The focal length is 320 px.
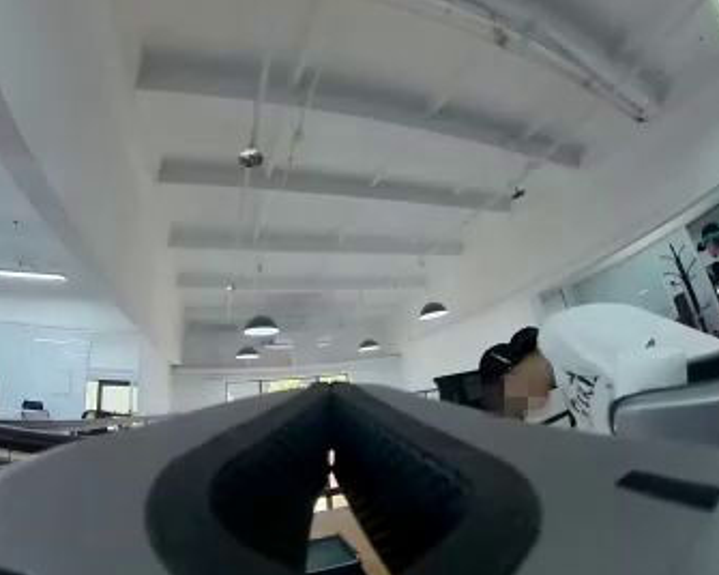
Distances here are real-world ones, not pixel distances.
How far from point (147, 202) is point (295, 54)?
7.834 ft

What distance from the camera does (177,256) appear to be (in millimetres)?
4900

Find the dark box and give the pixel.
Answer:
(340,554)

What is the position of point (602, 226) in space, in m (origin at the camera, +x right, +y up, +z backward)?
(3.744, 0.781, -4.405)

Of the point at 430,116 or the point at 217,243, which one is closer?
the point at 430,116

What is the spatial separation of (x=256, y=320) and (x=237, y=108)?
2983 millimetres

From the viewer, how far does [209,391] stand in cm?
631.8

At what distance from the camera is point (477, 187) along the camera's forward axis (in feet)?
15.524

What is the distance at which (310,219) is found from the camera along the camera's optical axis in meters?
4.812

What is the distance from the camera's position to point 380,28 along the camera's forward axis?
203.9cm

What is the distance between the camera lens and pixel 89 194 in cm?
160.4

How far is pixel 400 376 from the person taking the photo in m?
7.526

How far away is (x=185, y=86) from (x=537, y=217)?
5.476 meters

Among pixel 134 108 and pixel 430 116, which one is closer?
pixel 134 108

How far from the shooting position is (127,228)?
254.6cm

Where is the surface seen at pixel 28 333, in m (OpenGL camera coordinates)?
(-5.348, -1.063, -3.875)

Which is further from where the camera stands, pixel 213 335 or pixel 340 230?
pixel 213 335

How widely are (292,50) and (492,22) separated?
1572 mm
